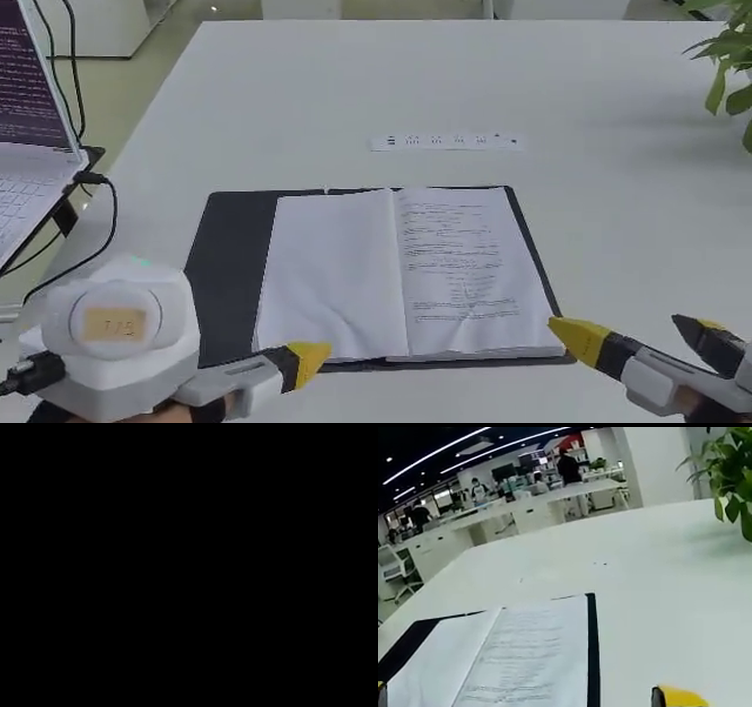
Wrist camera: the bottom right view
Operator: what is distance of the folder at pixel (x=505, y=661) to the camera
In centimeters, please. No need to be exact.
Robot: 34 cm
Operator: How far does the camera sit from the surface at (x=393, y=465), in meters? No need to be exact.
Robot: 4.04 m
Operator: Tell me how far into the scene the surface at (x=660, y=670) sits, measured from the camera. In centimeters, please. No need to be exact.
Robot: 27 cm
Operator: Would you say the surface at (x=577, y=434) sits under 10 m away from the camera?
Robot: yes
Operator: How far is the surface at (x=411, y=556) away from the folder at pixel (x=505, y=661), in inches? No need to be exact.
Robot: 117 in
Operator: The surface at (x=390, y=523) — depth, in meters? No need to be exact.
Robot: 4.75 m
